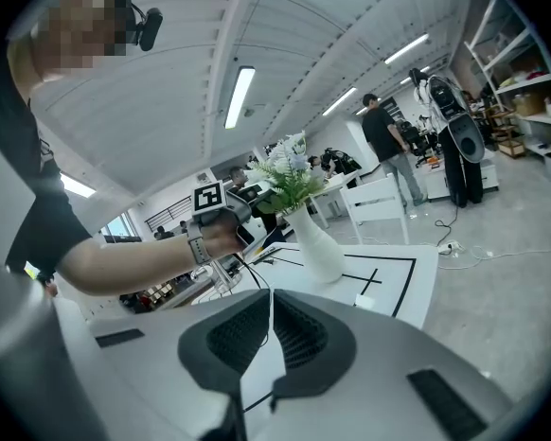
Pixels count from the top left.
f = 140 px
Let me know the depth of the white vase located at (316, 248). 31.0 centimetres
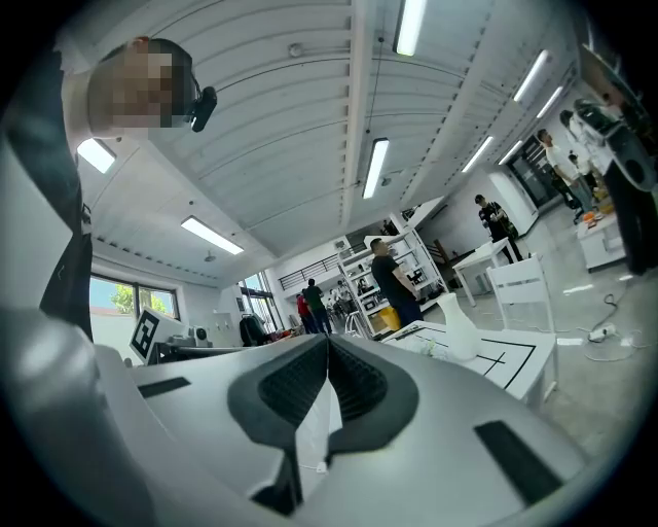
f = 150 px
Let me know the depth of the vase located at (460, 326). 34.0 centimetres
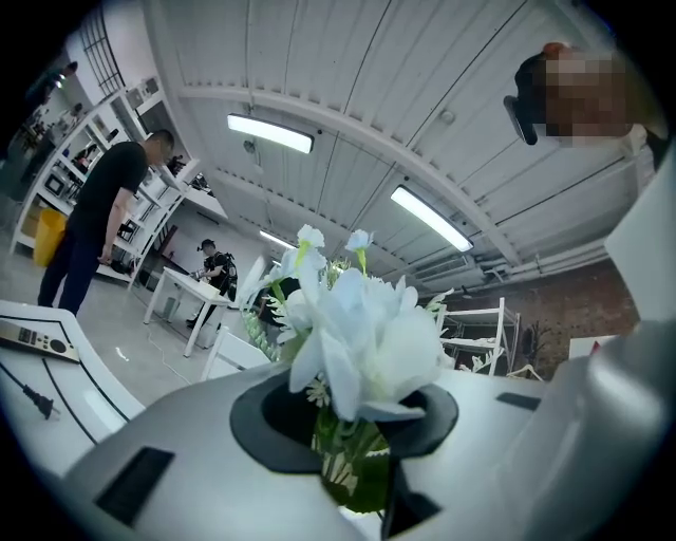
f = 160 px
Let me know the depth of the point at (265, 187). 281.6 centimetres
